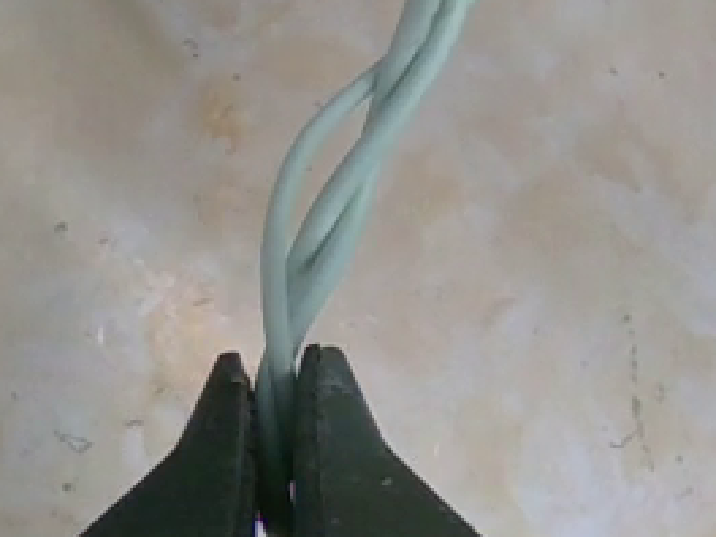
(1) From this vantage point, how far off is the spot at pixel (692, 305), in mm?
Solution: approximately 290 mm
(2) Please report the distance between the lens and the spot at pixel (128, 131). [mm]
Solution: approximately 230 mm
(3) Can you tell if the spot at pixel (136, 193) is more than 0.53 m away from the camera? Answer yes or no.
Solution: no
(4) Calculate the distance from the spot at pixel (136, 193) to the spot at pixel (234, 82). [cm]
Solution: approximately 3.3 cm
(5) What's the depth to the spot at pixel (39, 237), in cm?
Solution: approximately 21.9 cm
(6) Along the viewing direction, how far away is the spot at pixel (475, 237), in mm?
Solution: approximately 264 mm
